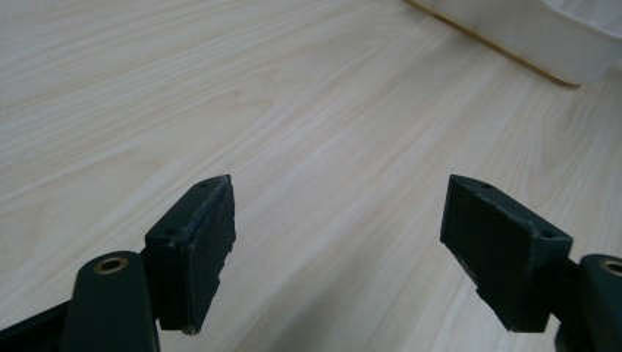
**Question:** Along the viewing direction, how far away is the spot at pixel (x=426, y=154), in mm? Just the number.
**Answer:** 206

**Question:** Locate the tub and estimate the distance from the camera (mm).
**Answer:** (x=530, y=33), 273 mm

